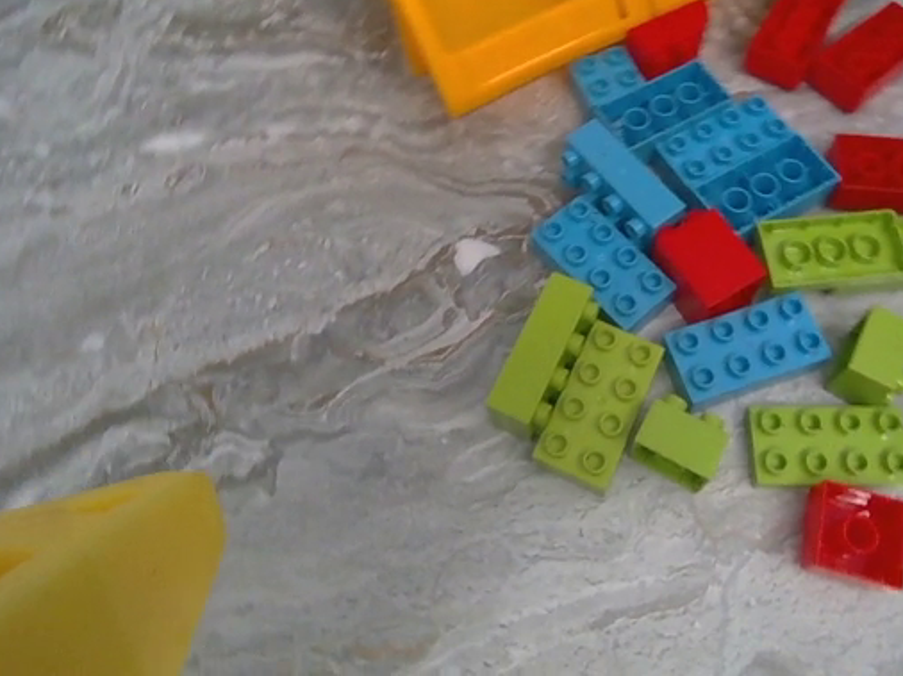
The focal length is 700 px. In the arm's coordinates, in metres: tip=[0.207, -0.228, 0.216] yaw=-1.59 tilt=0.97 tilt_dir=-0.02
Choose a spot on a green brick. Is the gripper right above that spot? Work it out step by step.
Green brick: pixel (803, 445)
Spot straight below the gripper: (571, 604)
Gap right in the image ≈ 0.095 m
Gap up in the image ≈ 0.057 m
Image right, in the arm's axes = (cos(yaw), sin(yaw)) = (cos(-1.59), sin(-1.59)) = (-0.019, -1.000)
Image up, in the arm's axes = (-sin(yaw), cos(yaw)) = (1.000, -0.019)
Move = gap right × image right + gap up × image up = 0.095 × (-0.019, -1.000) + 0.057 × (1.000, -0.019) = (0.055, -0.096) m
Goal = tip + move = (0.207, -0.228) + (0.055, -0.096) = (0.262, -0.324) m
Distance to move = √(0.055² + (-0.096)²) = 0.111 m
Lined up (within 0.02 m)? 0.111 ≥ 0.02, so no
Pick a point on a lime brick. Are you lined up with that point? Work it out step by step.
Lime brick: pixel (534, 373)
Spot straight below the gripper: (571, 604)
Gap right in the image ≈ -0.014 m
Gap up in the image ≈ 0.080 m
Image right, in the arm's axes = (cos(yaw), sin(yaw)) = (cos(-1.59), sin(-1.59)) = (-0.019, -1.000)
Image up, in the arm's axes = (-sin(yaw), cos(yaw)) = (1.000, -0.019)
Move = gap right × image right + gap up × image up = -0.014 × (-0.019, -1.000) + 0.080 × (1.000, -0.019) = (0.080, 0.012) m
Goal = tip + move = (0.207, -0.228) + (0.080, 0.012) = (0.287, -0.216) m
Distance to move = √(0.080² + 0.012²) = 0.081 m
Lined up (within 0.02 m)? 0.081 ≥ 0.02, so no
